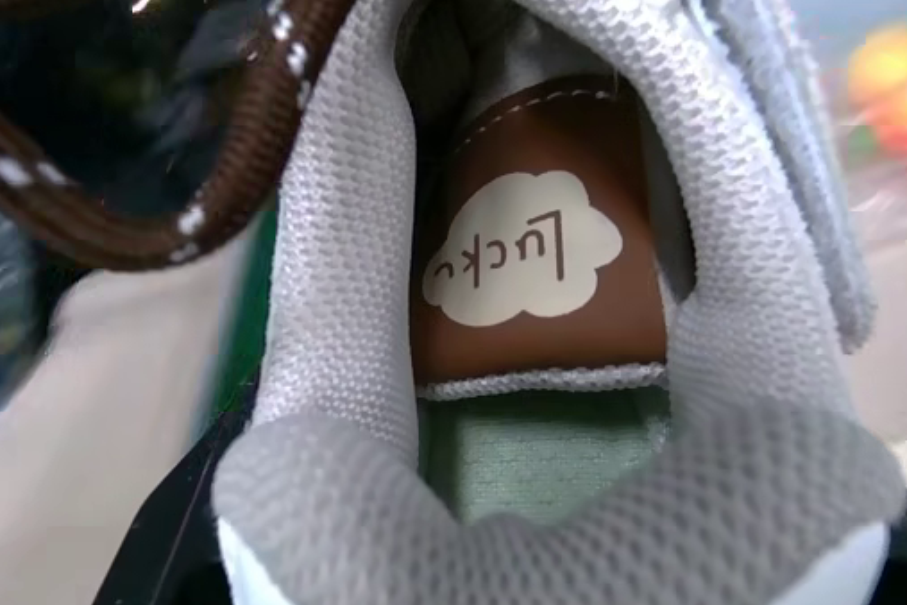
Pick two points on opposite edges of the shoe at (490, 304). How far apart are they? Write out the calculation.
Real size ≈ 5.7 cm
Opposite edges: (271, 309), (870, 298)
Size in the image = √((870 - 271)² + (309 - 298)²) = 599 px
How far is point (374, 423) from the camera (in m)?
0.065
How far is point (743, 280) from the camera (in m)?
0.063
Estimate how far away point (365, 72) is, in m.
0.067
